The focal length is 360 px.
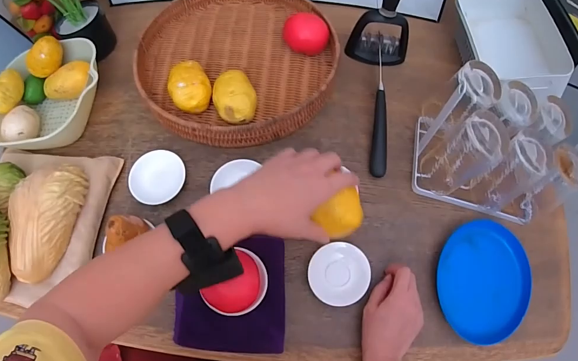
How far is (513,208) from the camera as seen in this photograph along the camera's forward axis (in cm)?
47.0

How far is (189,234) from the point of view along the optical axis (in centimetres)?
29.6

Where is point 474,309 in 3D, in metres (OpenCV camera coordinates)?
(0.274, 0.173, 0.449)

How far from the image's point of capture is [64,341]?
19.8 centimetres

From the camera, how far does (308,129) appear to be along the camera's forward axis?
1.833 feet

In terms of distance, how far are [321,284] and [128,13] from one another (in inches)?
26.14

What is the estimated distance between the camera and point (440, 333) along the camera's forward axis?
17.66 inches

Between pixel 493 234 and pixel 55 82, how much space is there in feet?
2.488

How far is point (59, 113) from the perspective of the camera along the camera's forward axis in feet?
1.828

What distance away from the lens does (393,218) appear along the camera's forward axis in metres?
0.507

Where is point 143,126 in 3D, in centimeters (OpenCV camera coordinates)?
(-23.4, -9.3, 55.4)

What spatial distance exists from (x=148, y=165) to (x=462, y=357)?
53.7 cm

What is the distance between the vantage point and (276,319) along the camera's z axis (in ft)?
1.436

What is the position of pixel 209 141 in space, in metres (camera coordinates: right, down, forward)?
(-0.115, -0.059, 0.520)

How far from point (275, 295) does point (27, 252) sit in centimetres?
34.3

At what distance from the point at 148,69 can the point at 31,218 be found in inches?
13.12

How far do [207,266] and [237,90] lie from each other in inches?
10.64

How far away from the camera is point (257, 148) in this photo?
1.778 feet
